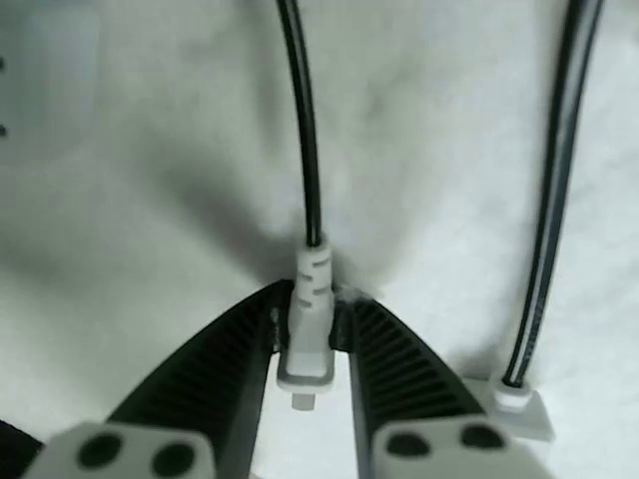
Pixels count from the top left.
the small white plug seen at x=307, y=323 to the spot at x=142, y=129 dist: 6cm
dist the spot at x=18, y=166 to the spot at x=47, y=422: 11cm
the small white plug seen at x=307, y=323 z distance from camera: 11cm
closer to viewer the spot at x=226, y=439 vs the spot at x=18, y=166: the spot at x=226, y=439
